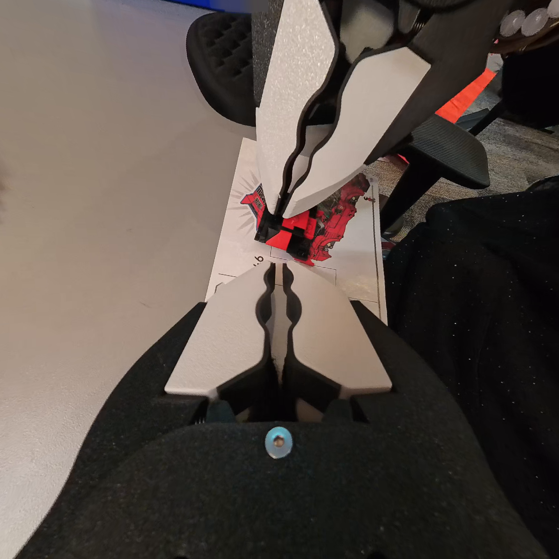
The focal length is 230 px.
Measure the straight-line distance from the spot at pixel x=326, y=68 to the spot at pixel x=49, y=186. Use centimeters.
17.1 centimeters.

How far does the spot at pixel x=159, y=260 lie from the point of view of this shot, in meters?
0.146 meters.

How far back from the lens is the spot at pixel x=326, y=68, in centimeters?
9.9 centimeters.

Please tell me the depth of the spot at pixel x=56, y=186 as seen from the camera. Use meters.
0.146 meters.

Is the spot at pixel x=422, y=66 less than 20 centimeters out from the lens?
Yes.

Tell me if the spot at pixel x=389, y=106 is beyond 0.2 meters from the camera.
No.

